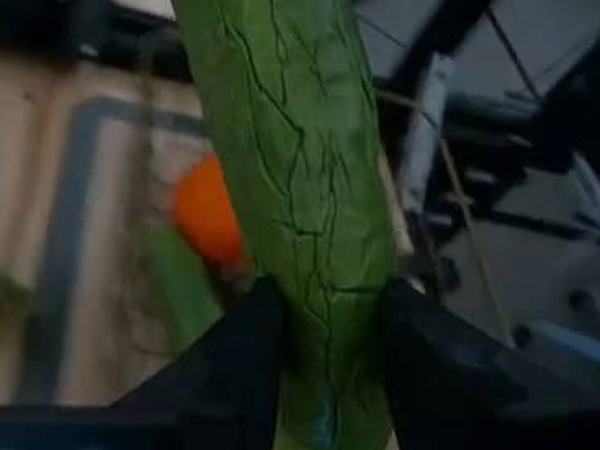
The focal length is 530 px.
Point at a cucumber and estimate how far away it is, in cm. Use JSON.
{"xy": [260, 0], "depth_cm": 9.7}
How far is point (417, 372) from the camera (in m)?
0.079
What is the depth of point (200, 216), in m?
0.356
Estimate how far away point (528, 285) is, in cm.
186.8
